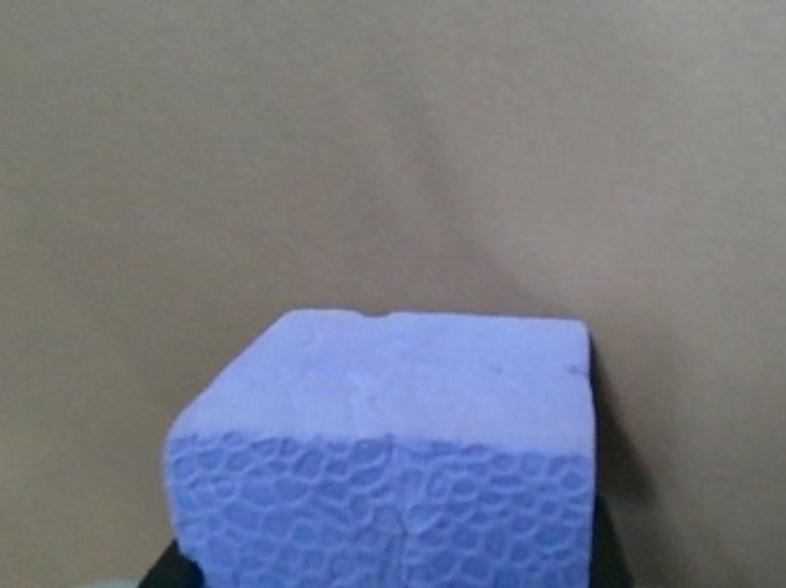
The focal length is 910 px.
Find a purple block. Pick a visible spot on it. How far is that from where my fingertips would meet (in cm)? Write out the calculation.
Where the fingertips would meet: at (405, 566), depth ≈ 16.4 cm
Purple block: at (379, 481), depth ≈ 12.2 cm
Forward = object depth - fingertip depth = 12.2 - 16.4 = -4.2 cm
Right of the fingertips ≈ -0.1 cm
Down from the fingertips ≈ -2.7 cm
Total distance = √(forward² + right² + down²) = √((-4.2)² + (-0.1)² + (-2.7)²) = 5.0 cm
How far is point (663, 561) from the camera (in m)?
0.18
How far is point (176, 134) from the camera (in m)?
0.18
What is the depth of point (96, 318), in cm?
18.6
